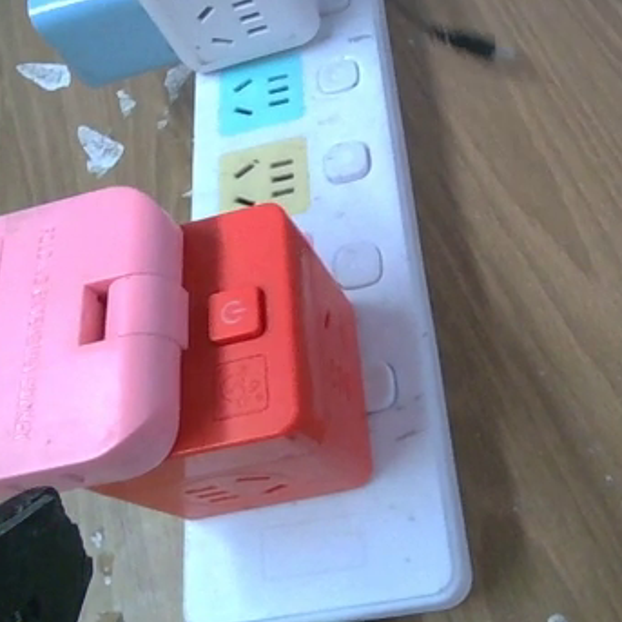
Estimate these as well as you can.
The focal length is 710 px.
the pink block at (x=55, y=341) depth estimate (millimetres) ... 147
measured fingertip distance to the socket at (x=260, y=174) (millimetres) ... 182
